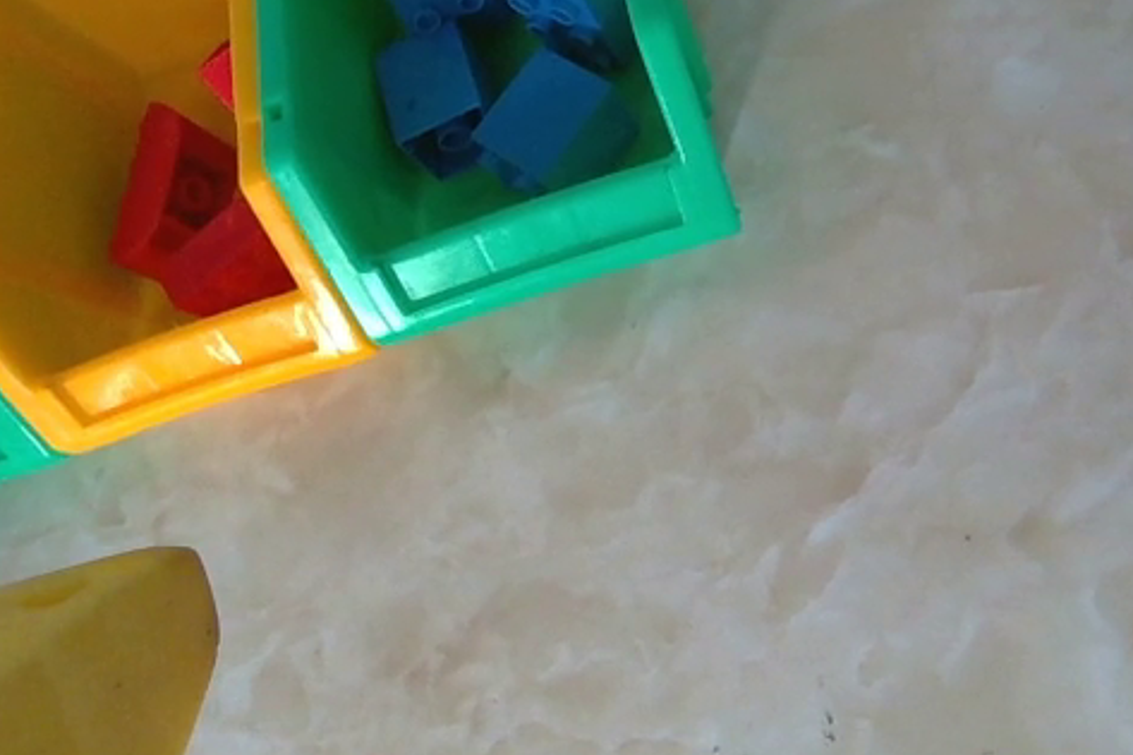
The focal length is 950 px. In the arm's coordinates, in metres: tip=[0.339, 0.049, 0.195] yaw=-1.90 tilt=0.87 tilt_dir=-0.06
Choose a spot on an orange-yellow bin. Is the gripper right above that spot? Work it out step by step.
Orange-yellow bin: pixel (89, 20)
Going straight down, the gripper lands at: (876, 609)
Gap right in the image ≈ -0.278 m
Gap up in the image ≈ 0.215 m
Image right, in the arm's axes = (cos(yaw), sin(yaw)) = (cos(-1.90), sin(-1.90)) = (-0.323, -0.946)
Image up, in the arm's axes = (-sin(yaw), cos(yaw)) = (0.946, -0.323)
Move = gap right × image right + gap up × image up = -0.278 × (-0.323, -0.946) + 0.215 × (0.946, -0.323) = (0.293, 0.194) m
Goal = tip + move = (0.339, 0.049) + (0.293, 0.194) = (0.632, 0.243) m
Length of the move = √(0.293² + 0.194²) = 0.351 m
Lined up (within 0.02 m)? 0.351 ≥ 0.02, so no
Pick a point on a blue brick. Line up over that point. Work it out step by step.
Blue brick: pixel (559, 128)
Going straight down, the gripper lands at: (876, 609)
Gap right in the image ≈ -0.083 m
Gap up in the image ≈ 0.142 m
Image right, in the arm's axes = (cos(yaw), sin(yaw)) = (cos(-1.90), sin(-1.90)) = (-0.323, -0.946)
Image up, in the arm's axes = (-sin(yaw), cos(yaw)) = (0.946, -0.323)
Move = gap right × image right + gap up × image up = -0.083 × (-0.323, -0.946) + 0.142 × (0.946, -0.323) = (0.161, 0.033) m
Goal = tip + move = (0.339, 0.049) + (0.161, 0.033) = (0.500, 0.082) m
Length of the move = √(0.161² + 0.033²) = 0.164 m
Lined up already (within 0.02 m)? 0.164 ≥ 0.02, so no
